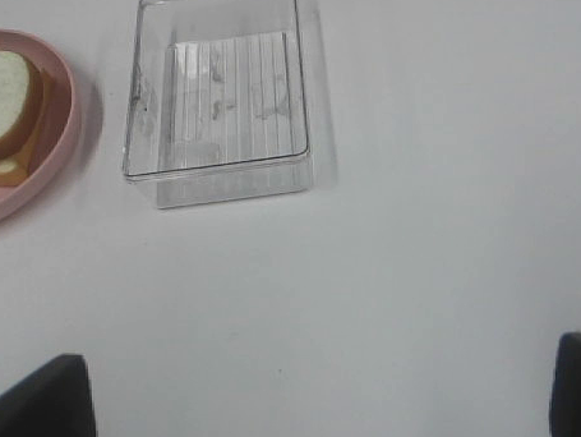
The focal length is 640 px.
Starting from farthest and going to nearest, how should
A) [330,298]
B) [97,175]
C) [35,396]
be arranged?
[97,175]
[330,298]
[35,396]

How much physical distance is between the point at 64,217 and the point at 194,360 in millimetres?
161

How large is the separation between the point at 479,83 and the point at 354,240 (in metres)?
0.171

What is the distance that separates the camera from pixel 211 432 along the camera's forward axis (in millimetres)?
393

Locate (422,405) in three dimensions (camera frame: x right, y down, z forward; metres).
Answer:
(0.079, 0.113, 0.383)

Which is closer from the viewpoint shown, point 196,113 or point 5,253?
point 5,253

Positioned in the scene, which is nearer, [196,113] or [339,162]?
[339,162]

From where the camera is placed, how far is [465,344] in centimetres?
39.9

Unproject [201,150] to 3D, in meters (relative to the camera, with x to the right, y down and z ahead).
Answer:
(-0.070, -0.054, 0.506)

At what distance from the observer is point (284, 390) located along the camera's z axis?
40.0 centimetres

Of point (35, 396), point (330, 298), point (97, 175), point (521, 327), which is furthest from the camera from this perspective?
point (97, 175)

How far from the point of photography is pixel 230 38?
22.26 inches

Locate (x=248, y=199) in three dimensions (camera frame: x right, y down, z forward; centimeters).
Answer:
(-3.1, -1.4, 47.8)

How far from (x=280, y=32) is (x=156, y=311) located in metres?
0.269

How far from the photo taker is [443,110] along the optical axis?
49.5cm

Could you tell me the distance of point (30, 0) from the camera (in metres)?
0.625

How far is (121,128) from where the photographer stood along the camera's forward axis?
53.0cm

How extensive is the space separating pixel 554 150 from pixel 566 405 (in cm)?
38.8

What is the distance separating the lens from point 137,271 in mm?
459

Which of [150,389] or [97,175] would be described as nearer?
[150,389]

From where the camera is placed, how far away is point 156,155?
508 millimetres

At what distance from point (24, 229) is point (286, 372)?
0.233 meters

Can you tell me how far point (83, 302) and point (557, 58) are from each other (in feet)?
1.330
